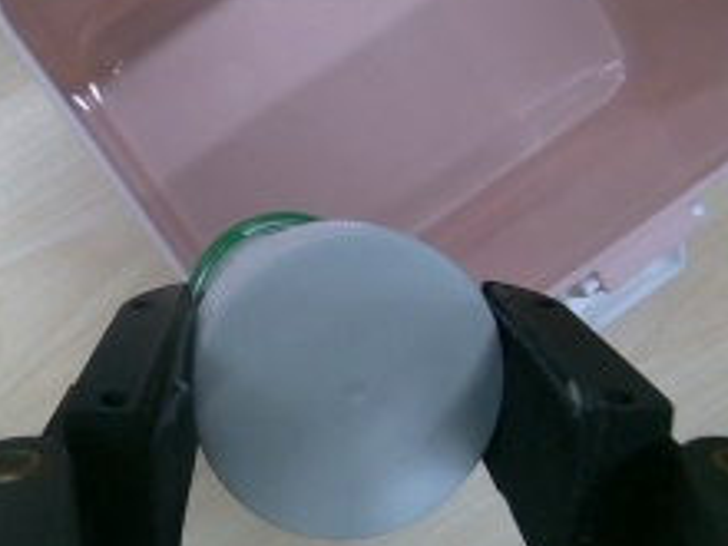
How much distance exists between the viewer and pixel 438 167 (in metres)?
0.320

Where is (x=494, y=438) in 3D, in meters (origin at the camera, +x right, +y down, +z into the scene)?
(0.017, 0.022, 0.096)

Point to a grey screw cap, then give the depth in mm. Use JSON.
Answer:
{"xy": [345, 378], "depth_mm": 86}

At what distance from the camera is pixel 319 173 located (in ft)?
1.004

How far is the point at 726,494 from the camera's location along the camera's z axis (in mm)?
67

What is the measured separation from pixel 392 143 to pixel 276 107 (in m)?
0.052

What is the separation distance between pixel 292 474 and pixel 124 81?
0.235 meters

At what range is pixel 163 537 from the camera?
0.245 ft

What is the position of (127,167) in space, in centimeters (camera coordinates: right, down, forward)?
(-9.5, -4.2, 27.9)

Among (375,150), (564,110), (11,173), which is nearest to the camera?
(11,173)

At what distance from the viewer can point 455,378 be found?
9.0cm

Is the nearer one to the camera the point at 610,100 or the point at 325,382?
the point at 325,382

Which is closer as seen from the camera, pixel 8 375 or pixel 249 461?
pixel 249 461

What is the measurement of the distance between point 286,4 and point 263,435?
246 mm

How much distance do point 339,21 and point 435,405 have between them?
244mm

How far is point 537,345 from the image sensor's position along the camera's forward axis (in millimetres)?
86

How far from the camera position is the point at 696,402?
1.216 ft

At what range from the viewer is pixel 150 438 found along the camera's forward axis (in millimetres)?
70
